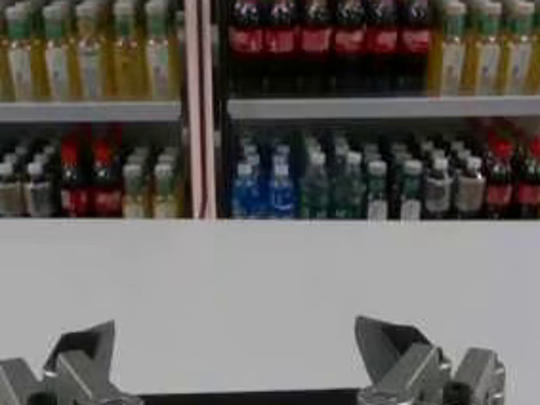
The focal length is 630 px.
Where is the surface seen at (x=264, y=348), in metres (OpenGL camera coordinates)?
(-0.004, -0.091, -0.385)

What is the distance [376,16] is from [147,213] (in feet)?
2.130

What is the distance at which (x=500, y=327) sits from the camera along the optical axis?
416 millimetres

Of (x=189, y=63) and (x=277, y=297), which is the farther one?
(x=189, y=63)

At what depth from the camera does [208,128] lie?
4.100 ft

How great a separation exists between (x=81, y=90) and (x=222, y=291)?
101.4 cm

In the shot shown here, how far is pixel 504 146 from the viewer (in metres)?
1.398

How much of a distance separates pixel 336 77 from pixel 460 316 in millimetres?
992

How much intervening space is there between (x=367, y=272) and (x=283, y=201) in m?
0.921

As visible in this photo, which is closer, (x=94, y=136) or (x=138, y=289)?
(x=138, y=289)

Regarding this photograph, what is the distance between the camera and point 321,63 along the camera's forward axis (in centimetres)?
134.7

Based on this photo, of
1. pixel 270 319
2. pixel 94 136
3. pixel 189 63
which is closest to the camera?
pixel 270 319

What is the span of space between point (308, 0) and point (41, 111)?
1.989 ft

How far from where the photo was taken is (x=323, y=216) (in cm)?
140.4

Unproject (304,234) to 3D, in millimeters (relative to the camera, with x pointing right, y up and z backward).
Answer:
(29, -27, -531)

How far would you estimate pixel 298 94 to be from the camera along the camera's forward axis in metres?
1.345

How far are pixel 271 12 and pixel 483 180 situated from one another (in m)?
0.581

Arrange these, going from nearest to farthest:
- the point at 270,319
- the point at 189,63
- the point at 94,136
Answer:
1. the point at 270,319
2. the point at 189,63
3. the point at 94,136

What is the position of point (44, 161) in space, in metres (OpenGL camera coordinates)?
(-0.516, 0.093, -1.422)

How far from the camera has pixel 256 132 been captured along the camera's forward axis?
5.139ft

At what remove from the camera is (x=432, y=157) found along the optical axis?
1441 millimetres

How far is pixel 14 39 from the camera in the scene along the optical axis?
4.247 feet
